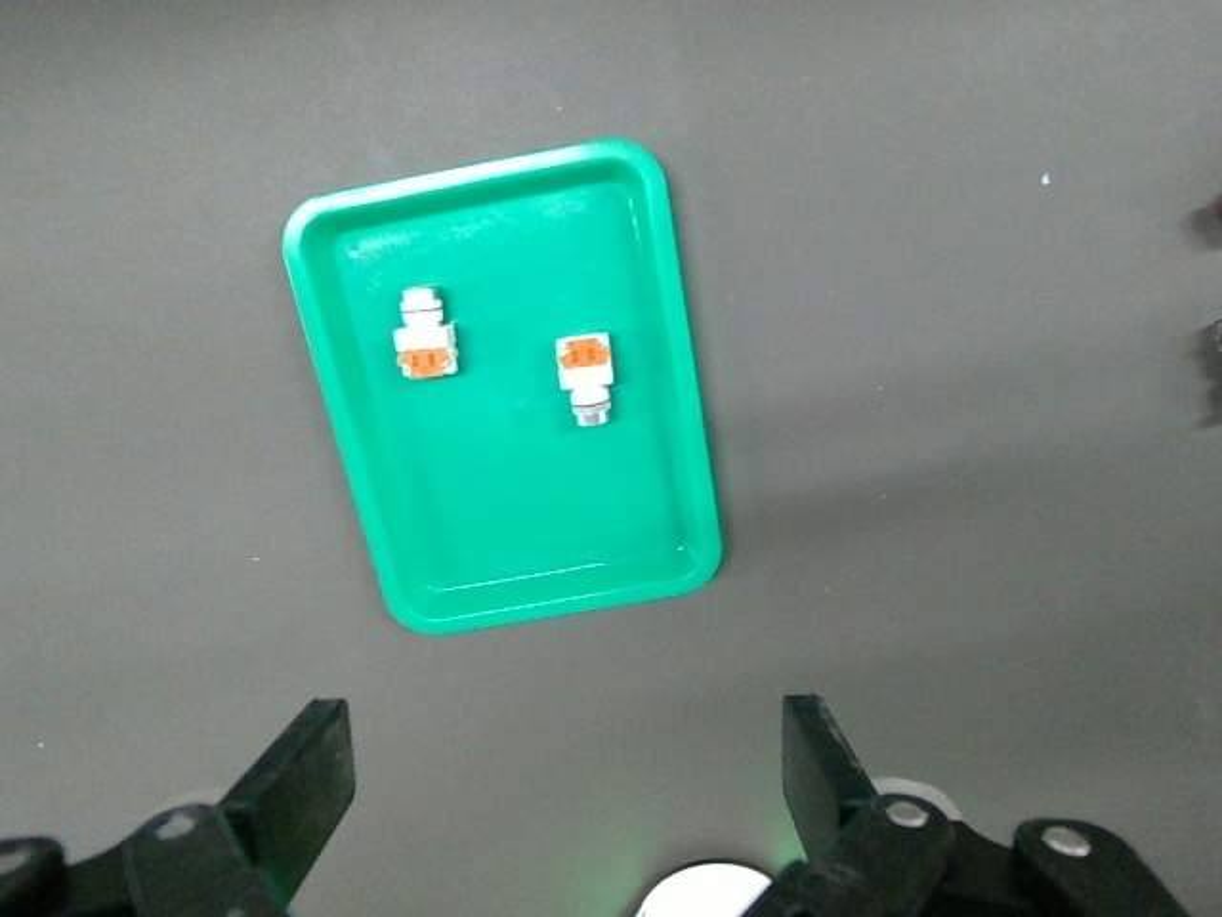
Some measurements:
- Check whether the width of the green tray at x=506, y=514 is under 55 cm. (Y/N)
= Y
- Estimate the camera's range to the green tray at x=506, y=514. I need it in cm. Just the number.
= 58.5
